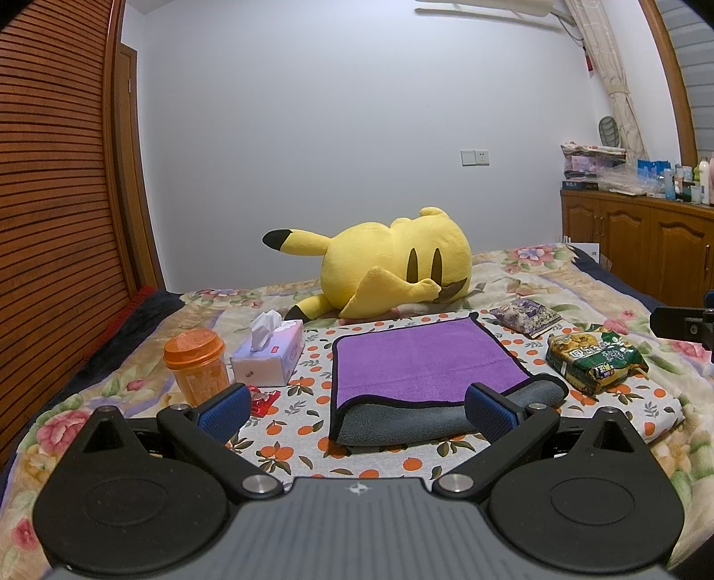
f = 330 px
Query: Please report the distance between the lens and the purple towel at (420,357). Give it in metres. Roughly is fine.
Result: 0.55
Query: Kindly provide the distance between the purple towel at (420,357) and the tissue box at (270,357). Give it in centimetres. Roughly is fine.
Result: 25
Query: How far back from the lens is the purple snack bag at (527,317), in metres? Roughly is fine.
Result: 0.59
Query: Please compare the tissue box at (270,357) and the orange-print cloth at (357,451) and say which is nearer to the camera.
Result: orange-print cloth
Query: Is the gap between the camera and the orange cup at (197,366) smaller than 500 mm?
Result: Yes.
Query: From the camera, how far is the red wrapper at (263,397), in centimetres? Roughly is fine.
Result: 47
